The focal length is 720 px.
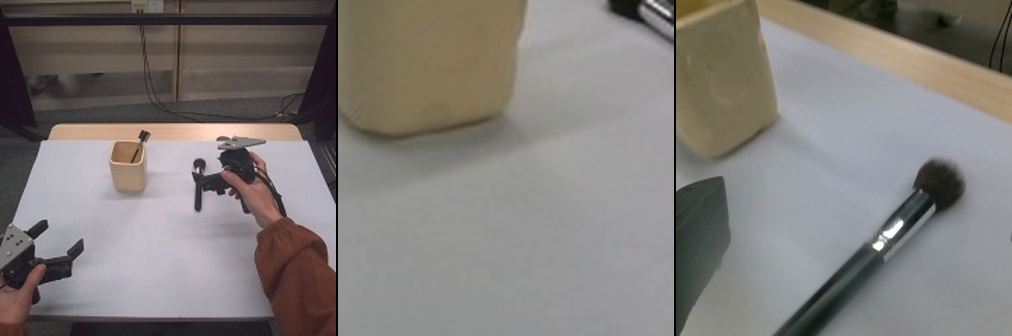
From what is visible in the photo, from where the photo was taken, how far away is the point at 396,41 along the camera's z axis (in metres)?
0.284

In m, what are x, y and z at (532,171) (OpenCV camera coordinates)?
(0.010, 0.001, 0.309)

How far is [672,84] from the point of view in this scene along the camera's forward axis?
0.393 meters

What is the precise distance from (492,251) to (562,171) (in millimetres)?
63

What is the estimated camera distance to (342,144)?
310mm

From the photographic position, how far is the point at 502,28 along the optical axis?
30.5 centimetres

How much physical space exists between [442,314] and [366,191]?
71 mm

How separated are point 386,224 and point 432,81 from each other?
69mm

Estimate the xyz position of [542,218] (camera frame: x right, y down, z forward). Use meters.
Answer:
(0.013, 0.019, 0.283)

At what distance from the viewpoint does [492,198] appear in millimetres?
290

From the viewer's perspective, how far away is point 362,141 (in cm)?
31.3

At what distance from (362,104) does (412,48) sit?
1.38 inches

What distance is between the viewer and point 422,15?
28.1 cm

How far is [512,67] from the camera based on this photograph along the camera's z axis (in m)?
0.323

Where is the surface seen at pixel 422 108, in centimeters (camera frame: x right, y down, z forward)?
(-3.6, -2.6, 30.8)

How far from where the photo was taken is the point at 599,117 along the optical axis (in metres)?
0.354

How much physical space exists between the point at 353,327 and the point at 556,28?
0.882 ft
